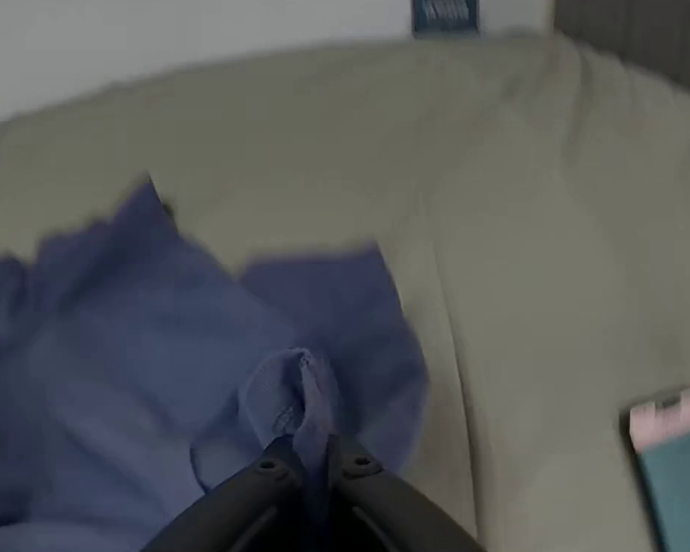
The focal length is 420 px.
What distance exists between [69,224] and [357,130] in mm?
380

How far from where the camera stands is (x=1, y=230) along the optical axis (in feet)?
1.455

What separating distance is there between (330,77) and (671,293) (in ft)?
2.031

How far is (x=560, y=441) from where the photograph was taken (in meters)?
0.233

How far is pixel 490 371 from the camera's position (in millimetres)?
273

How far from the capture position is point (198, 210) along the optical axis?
0.423 metres

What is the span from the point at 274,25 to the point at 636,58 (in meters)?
0.814

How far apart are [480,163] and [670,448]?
334 mm

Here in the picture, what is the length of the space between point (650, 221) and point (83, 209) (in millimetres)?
639

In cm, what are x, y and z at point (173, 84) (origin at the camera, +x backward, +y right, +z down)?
(-79.0, -36.2, -40.9)

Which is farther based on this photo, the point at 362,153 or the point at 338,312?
the point at 362,153

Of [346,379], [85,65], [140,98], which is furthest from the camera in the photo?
[85,65]

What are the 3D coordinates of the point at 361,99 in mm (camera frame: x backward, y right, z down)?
(-598, 27, -265)

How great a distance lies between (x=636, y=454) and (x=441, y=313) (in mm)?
173

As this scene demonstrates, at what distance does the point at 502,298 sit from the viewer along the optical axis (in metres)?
0.314

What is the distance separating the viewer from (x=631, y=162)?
1.353 ft

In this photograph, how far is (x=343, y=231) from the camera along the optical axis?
0.380 metres

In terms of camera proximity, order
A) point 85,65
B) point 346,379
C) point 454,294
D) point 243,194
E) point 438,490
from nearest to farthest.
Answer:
point 438,490 < point 346,379 < point 454,294 < point 243,194 < point 85,65

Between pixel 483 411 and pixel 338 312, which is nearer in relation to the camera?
pixel 483 411

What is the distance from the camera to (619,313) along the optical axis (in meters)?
0.290

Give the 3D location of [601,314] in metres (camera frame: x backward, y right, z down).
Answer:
(-0.293, 0.201, 0.031)

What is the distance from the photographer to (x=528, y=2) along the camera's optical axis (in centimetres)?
89.5

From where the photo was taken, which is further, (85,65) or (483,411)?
(85,65)
